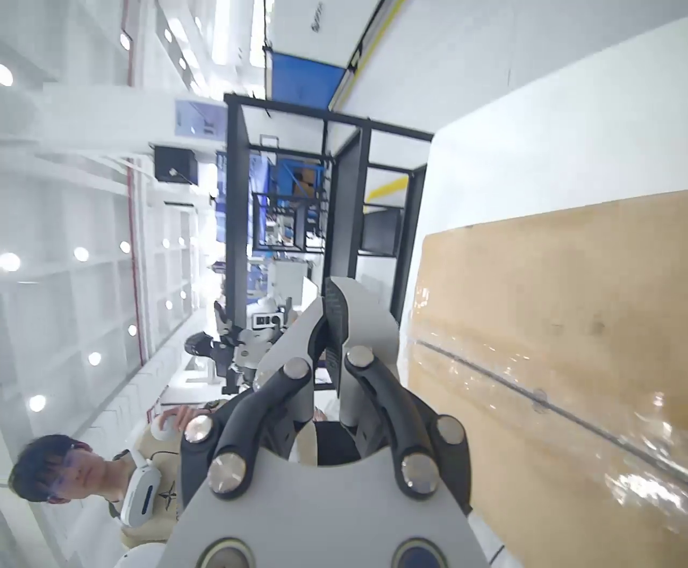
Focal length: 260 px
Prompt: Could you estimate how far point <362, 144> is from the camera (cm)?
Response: In camera coordinates, point <362, 144> has a depth of 68.7 centimetres.

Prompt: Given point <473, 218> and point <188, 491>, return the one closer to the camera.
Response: Between point <473, 218> and point <188, 491>, the one closer to the camera is point <188, 491>.

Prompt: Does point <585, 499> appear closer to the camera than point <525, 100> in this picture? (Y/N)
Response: Y.

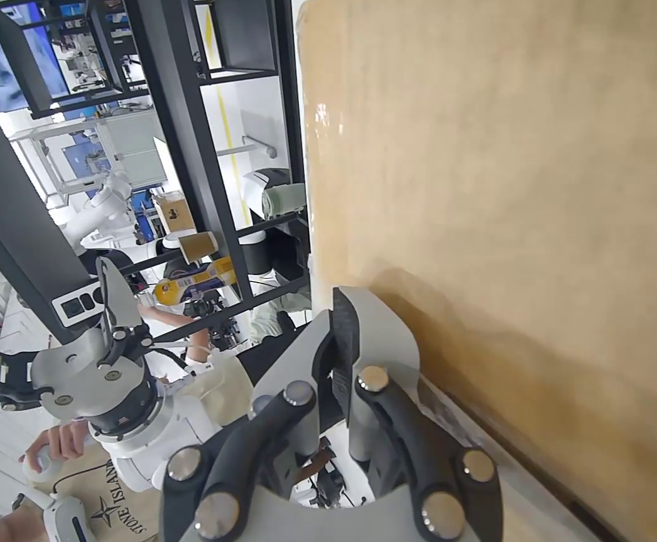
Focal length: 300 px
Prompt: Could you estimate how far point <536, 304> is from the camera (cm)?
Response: In camera coordinates, point <536, 304> has a depth of 6.3 centimetres.

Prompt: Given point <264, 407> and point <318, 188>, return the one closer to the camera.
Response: Between point <264, 407> and point <318, 188>, the one closer to the camera is point <264, 407>.

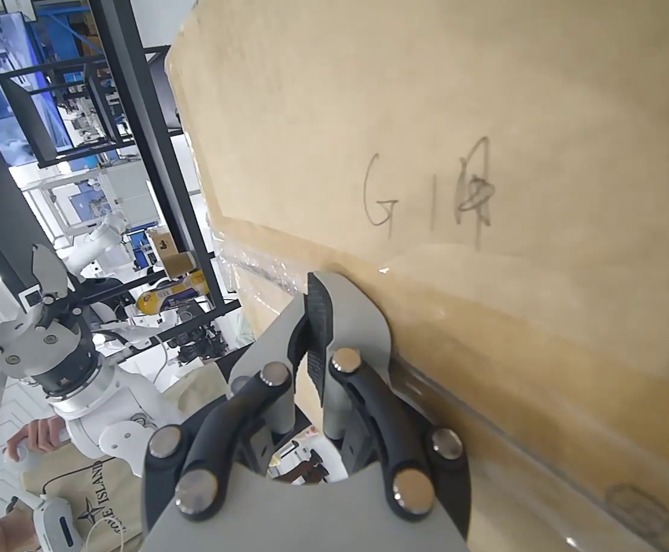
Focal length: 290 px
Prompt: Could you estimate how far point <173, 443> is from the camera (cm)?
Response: In camera coordinates, point <173, 443> has a depth of 6.4 centimetres.

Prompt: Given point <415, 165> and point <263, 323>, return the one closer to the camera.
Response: Between point <415, 165> and point <263, 323>, the one closer to the camera is point <415, 165>.

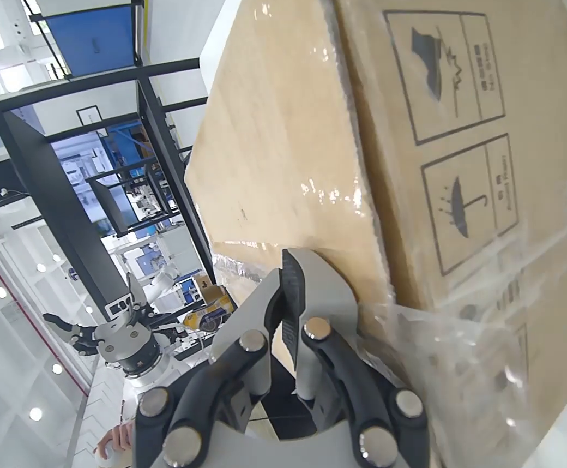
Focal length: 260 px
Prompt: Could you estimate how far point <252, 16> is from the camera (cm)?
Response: In camera coordinates, point <252, 16> has a depth of 9.2 centimetres.

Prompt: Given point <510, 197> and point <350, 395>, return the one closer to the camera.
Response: Between point <510, 197> and point <350, 395>, the one closer to the camera is point <350, 395>.

